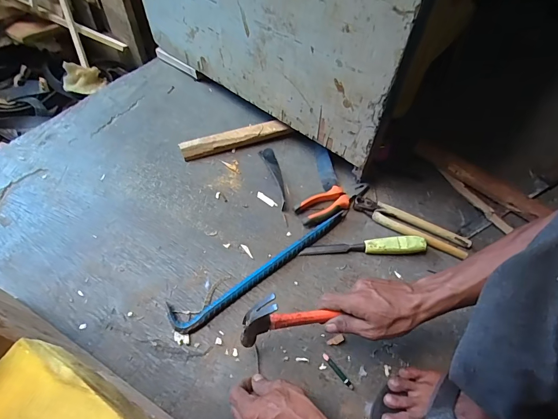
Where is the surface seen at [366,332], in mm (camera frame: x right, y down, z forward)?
(111, 156, 440)

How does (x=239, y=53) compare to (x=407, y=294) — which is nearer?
(x=407, y=294)

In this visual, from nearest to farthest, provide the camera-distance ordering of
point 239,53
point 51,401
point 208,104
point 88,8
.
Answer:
point 51,401 → point 239,53 → point 208,104 → point 88,8

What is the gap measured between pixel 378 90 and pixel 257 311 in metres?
0.361

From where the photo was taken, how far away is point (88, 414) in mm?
238

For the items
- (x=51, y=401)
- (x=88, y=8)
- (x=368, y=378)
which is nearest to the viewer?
(x=51, y=401)

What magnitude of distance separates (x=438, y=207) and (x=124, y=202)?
606 millimetres

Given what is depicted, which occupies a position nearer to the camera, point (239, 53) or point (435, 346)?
point (435, 346)

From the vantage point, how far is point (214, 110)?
2.553 ft

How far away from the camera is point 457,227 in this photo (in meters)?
0.669

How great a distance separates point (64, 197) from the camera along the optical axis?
0.646 meters

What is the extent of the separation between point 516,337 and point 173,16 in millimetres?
775

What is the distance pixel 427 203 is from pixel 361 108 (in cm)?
26.2

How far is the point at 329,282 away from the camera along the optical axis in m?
0.591

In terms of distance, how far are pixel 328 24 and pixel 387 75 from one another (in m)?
0.109

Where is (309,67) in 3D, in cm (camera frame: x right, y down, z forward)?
(5.0, -23.5, 57.1)

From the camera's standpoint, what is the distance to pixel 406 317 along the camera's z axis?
1.402 ft

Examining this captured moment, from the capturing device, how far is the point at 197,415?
483 millimetres

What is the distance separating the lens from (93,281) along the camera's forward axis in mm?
573

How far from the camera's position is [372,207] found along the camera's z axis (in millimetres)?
664

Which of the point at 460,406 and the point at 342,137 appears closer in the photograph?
the point at 460,406

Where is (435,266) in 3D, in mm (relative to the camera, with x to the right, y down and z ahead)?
(282, 103, 621)

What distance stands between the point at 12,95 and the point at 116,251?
25.25 inches
